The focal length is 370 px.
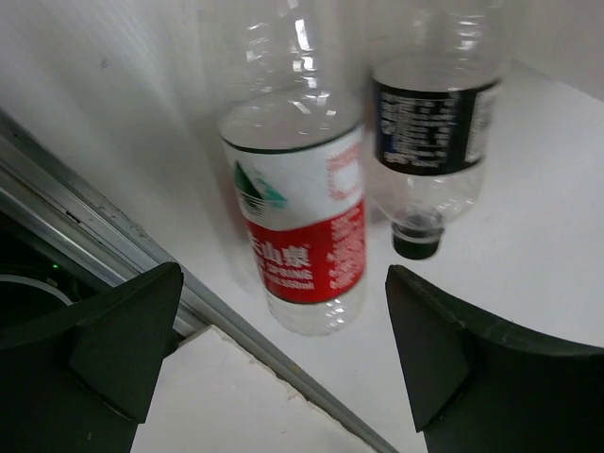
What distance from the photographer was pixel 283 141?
0.14 metres

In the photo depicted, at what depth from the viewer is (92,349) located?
0.09m

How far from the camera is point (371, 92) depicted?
19.9 cm

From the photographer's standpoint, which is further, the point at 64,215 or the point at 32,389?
the point at 64,215

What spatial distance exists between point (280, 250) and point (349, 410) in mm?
321

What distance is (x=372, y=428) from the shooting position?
465mm

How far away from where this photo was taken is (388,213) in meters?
0.21

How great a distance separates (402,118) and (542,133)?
0.16 m

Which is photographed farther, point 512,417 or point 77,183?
point 77,183

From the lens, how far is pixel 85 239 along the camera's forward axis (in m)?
0.20

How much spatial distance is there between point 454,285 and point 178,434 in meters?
0.28

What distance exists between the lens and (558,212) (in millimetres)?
323

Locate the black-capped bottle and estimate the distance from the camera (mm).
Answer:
(429, 123), 160 mm

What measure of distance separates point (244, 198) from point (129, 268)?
3.99 inches

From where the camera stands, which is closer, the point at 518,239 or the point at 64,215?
the point at 64,215

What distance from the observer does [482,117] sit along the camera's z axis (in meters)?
0.16

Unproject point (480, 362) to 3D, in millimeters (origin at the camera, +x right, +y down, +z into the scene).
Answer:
(37, 26, 73)

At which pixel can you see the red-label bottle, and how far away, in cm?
[302,226], 16.1 cm

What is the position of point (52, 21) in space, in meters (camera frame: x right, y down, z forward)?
(-0.094, -0.081, 0.143)
